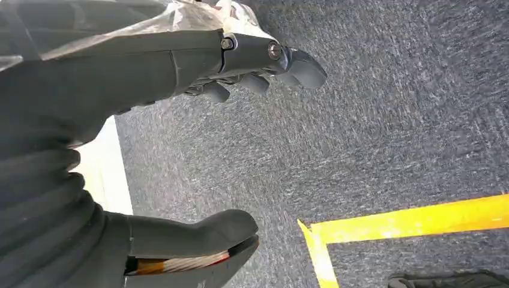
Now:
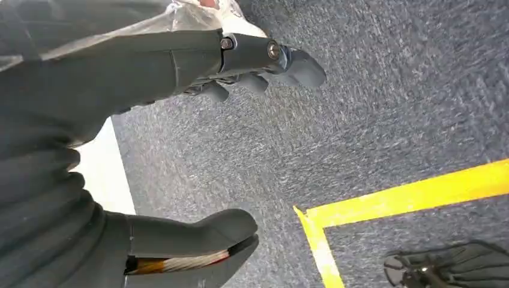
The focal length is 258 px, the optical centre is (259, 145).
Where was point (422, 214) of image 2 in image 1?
[431, 239]
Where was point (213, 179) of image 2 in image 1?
[216, 185]
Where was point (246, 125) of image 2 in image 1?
[254, 133]
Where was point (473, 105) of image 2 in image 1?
[490, 134]
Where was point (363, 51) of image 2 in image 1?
[380, 71]
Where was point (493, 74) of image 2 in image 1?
out of view
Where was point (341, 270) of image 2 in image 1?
[342, 287]
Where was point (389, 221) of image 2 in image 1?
[395, 243]
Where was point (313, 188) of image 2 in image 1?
[319, 203]
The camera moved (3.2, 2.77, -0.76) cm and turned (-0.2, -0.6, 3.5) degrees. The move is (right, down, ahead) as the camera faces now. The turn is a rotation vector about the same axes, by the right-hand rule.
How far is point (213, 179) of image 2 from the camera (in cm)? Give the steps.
Match in image 1: (216, 185)
Lens distortion: small
With the camera's turn undone = (216, 185) rotated by (0.2, 0.6, -3.5) degrees = (221, 186)
Shift in x = 221 − 213 = 8 px, too small to triangulate
Estimated depth ≈ 100.7 cm
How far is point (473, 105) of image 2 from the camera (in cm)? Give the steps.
Match in image 1: (490, 134)
Lens distortion: small
With the camera's turn undone = (490, 134) rotated by (0.2, 0.6, -3.5) degrees = (494, 119)
Shift in x = 494 − 473 = 21 px
Pixels from centre = 494 − 259 = 235 px
Depth = (focal length × move right − pixels from centre × move ahead) / shift = (258 × 3.2 − 235 × (-0.76)) / 21 = (825.6 − (-178.6)) / 21 = 1004.2 / 21 = 47.8 cm
